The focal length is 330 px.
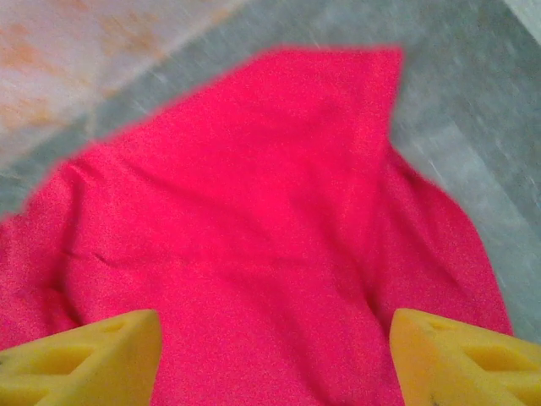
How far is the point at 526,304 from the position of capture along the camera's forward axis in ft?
0.719

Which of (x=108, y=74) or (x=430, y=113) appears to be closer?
(x=430, y=113)

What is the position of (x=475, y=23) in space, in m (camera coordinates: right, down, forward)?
(0.140, -0.123, 0.228)

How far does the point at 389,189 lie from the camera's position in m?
0.239

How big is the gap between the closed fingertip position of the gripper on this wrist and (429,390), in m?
0.041

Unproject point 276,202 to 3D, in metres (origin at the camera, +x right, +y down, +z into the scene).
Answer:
(0.002, 0.002, 0.270)

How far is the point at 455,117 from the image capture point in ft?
0.764

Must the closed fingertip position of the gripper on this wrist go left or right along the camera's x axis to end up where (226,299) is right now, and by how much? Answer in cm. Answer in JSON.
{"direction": "left", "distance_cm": 4.1}

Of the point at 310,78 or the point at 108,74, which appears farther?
the point at 108,74

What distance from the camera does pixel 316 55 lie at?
265 mm

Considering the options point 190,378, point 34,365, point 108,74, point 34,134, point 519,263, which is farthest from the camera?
point 34,134

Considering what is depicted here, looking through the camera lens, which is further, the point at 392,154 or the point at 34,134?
the point at 34,134

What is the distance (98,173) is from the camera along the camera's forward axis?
0.335m

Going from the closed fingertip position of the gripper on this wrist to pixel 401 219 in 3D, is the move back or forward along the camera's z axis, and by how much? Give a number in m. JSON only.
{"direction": "forward", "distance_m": 0.142}

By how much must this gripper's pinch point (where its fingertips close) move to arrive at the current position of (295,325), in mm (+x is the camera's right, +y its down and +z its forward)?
(16, 62, 164)

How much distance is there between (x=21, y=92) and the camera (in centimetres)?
29.9

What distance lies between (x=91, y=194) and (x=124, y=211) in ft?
0.151

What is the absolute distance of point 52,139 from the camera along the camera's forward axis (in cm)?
36.5

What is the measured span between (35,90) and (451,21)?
0.356 meters

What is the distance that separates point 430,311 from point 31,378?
239mm

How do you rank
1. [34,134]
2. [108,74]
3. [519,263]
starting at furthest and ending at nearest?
[34,134] > [108,74] > [519,263]

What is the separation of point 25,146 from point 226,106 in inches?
10.09

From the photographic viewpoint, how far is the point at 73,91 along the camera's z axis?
32.4cm

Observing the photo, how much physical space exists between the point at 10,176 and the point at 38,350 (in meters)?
0.418

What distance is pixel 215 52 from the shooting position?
29.6 cm

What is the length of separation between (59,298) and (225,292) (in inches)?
7.70

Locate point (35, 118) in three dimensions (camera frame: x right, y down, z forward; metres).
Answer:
(-0.247, -0.084, 0.339)
